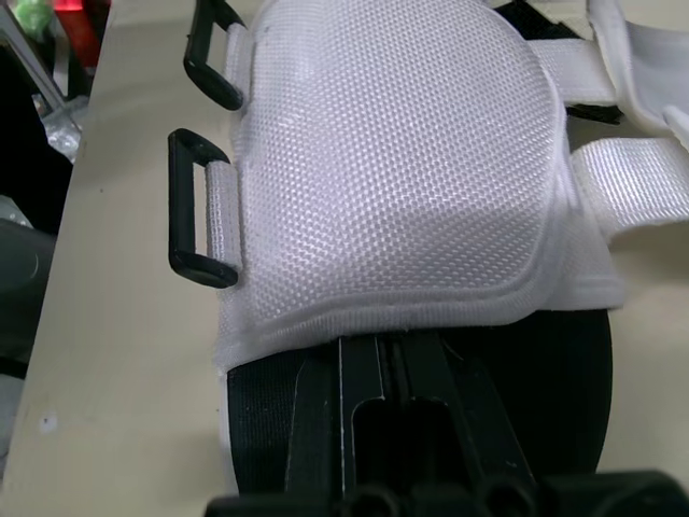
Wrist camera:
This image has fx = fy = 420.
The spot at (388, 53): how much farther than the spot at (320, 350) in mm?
About 20 mm.
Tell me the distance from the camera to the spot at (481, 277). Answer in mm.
About 80 mm.
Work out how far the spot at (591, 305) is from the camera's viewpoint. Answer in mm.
About 90 mm.
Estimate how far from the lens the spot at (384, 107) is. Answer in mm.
About 94 mm.
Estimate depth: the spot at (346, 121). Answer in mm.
About 94 mm.
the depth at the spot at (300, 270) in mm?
About 85 mm.
